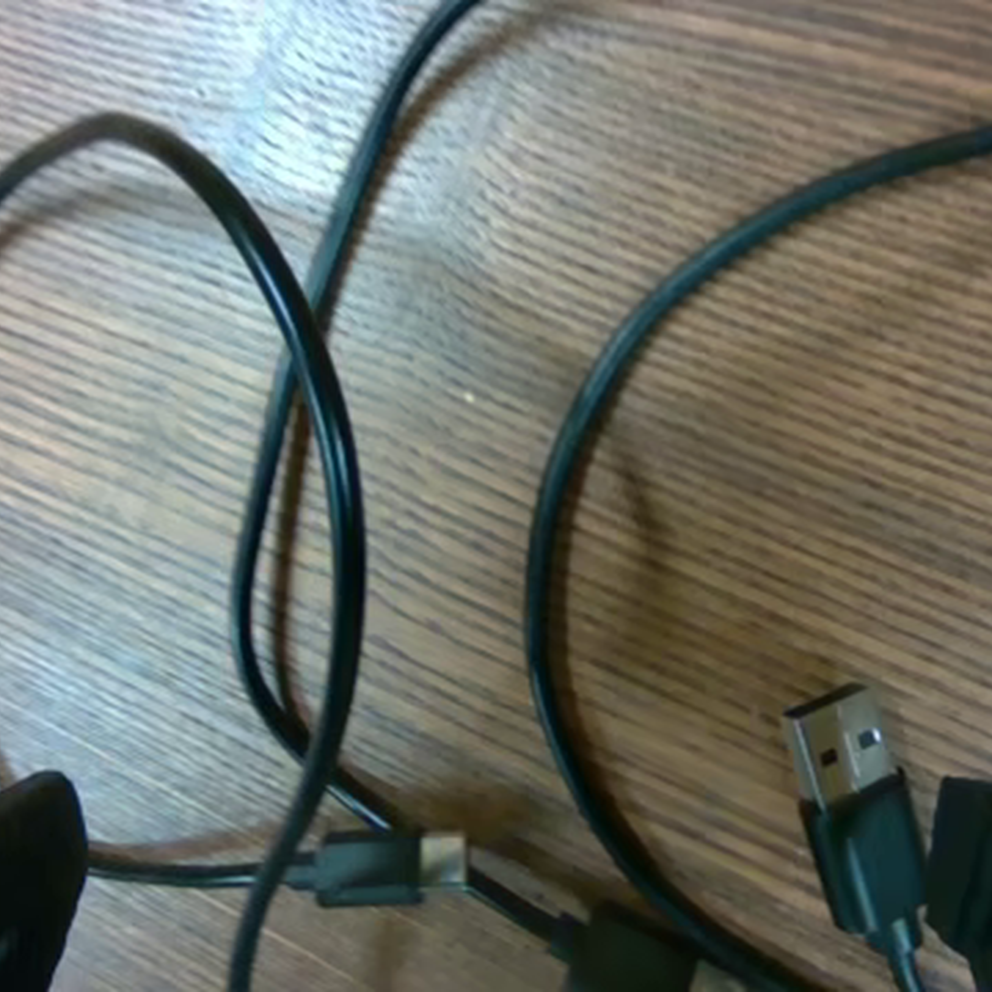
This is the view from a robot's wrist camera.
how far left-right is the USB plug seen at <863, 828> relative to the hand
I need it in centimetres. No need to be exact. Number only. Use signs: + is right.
+4

